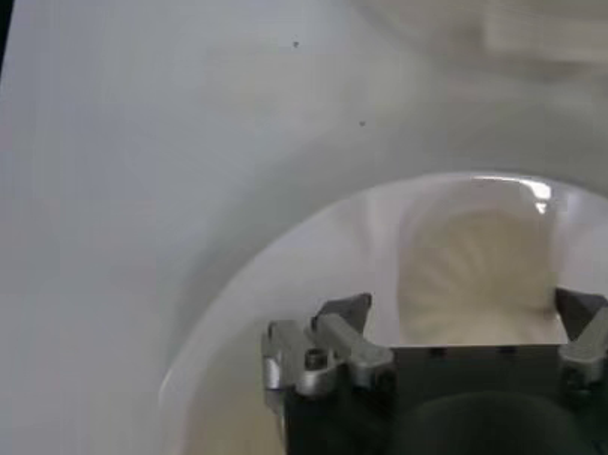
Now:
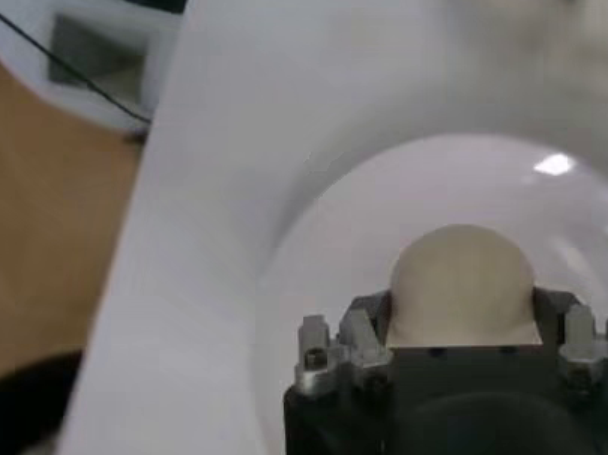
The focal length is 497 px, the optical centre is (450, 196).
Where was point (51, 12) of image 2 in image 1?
out of view
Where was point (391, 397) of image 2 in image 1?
on the gripper
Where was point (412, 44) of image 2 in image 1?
[314, 70]
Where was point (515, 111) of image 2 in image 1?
[472, 132]
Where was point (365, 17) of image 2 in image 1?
[245, 48]
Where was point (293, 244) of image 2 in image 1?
[181, 387]
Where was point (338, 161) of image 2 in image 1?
[239, 249]
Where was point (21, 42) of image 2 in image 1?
out of view
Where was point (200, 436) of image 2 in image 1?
out of view
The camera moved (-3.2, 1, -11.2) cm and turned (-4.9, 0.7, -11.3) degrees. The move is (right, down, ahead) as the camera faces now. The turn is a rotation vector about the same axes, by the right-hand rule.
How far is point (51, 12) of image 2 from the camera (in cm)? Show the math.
In image 1: out of view, so can't triangulate
Depth by eye ≈ 85.7 cm
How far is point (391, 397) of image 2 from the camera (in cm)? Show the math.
In image 1: it moves with the camera, so can't triangulate
Depth by eye ≈ 14.8 cm
